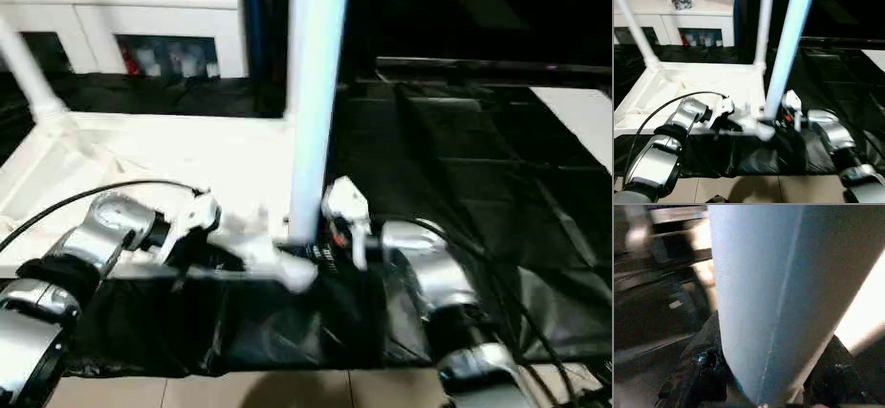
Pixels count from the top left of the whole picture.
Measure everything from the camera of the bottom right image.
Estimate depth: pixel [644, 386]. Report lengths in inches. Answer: Maybe 6.6 in.
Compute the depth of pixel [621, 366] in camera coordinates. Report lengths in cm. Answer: That's 18.4 cm.
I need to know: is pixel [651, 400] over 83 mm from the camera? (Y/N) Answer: Y.
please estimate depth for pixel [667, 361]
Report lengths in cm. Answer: Pixel [667, 361] sits about 18.9 cm away.
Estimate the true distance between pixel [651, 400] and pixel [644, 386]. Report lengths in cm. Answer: 1.8 cm or so.
